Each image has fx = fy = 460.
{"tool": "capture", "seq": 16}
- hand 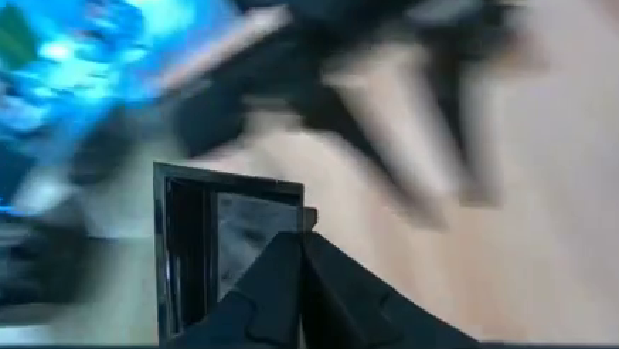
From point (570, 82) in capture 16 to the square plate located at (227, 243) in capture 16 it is thirteen inches.
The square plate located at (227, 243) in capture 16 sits five inches from the camera.
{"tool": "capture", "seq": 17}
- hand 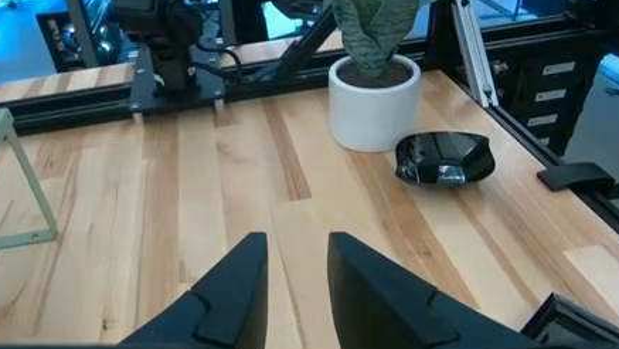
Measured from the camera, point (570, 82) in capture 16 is fourteen inches away.
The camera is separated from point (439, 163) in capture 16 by fifteen inches.
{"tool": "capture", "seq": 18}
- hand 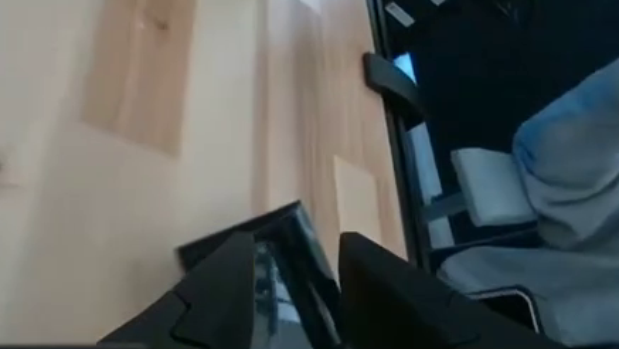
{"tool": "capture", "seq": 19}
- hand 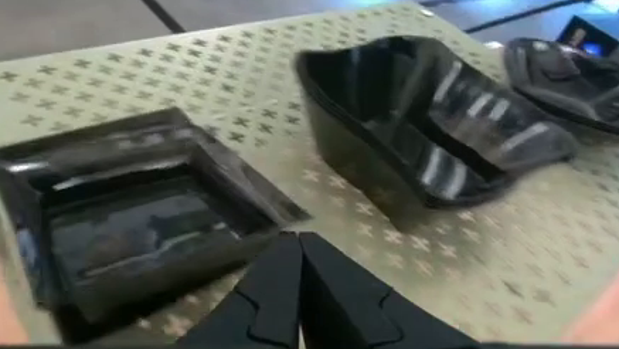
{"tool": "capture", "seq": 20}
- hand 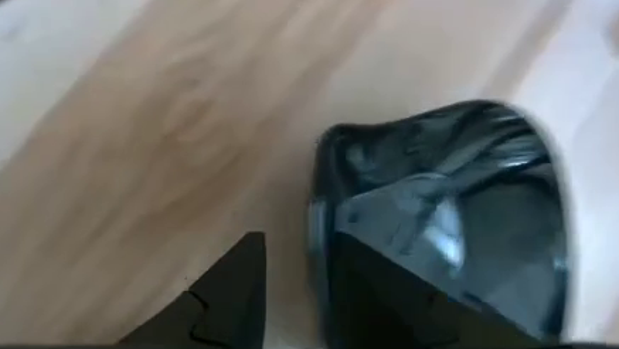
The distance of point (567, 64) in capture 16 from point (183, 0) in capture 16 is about one hundred forty-two inches.
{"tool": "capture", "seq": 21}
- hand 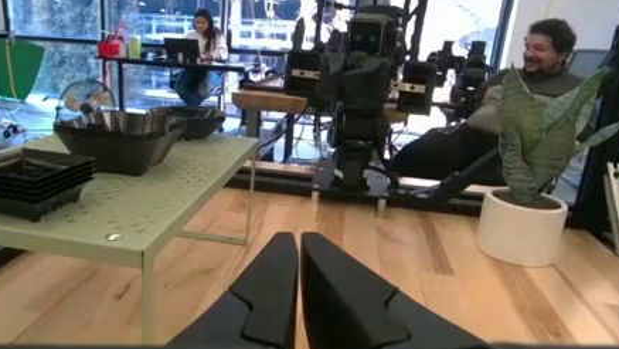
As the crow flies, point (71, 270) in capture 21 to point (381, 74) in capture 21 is sixteen inches.
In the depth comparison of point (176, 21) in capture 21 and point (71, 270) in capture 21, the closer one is point (71, 270) in capture 21.
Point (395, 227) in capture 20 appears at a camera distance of four inches.
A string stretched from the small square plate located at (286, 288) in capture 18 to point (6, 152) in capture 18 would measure four inches.
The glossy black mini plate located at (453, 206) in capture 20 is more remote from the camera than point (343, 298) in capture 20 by one inch.
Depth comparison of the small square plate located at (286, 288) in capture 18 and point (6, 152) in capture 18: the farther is the small square plate located at (286, 288) in capture 18.
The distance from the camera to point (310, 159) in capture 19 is eight inches.
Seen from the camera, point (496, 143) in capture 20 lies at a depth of five inches.
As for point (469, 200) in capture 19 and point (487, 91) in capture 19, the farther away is point (487, 91) in capture 19.
